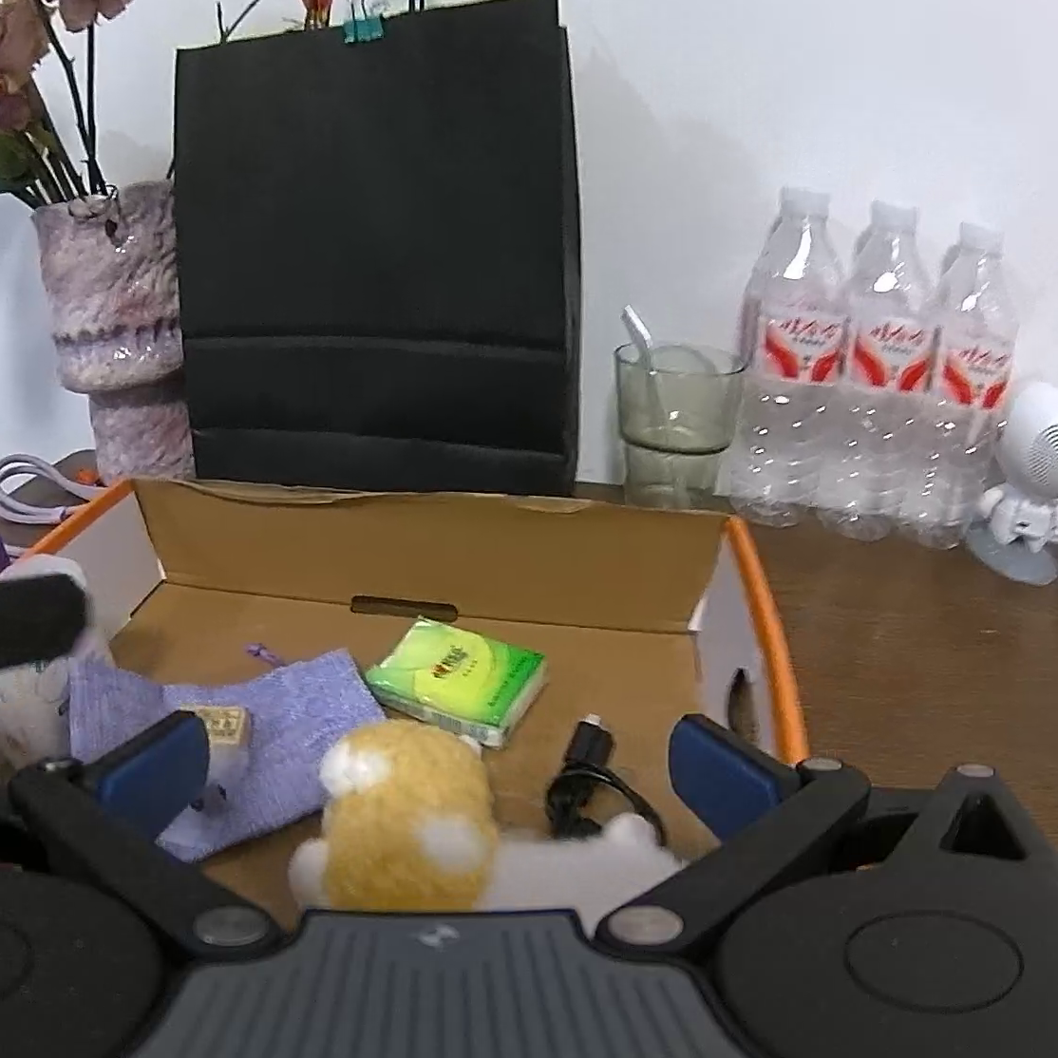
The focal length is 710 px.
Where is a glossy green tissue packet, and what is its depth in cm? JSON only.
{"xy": [459, 680], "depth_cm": 29.4}
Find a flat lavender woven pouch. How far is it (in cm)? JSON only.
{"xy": [288, 723], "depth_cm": 28.9}
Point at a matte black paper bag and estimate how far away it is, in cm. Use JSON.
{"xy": [378, 267], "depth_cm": 37.9}
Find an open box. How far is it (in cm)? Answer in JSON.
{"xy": [440, 547], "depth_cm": 35.0}
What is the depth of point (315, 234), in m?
0.380
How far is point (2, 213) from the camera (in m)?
0.560
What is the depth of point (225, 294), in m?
0.409
